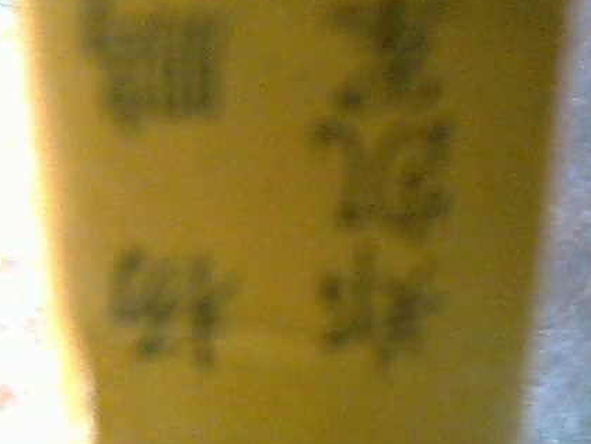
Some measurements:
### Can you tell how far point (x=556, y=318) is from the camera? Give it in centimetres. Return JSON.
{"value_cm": 21.9}

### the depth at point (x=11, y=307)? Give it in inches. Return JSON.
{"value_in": 23.3}

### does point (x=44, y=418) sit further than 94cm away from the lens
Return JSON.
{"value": false}

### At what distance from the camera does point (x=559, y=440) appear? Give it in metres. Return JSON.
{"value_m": 0.217}

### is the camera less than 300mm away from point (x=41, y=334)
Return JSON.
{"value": false}

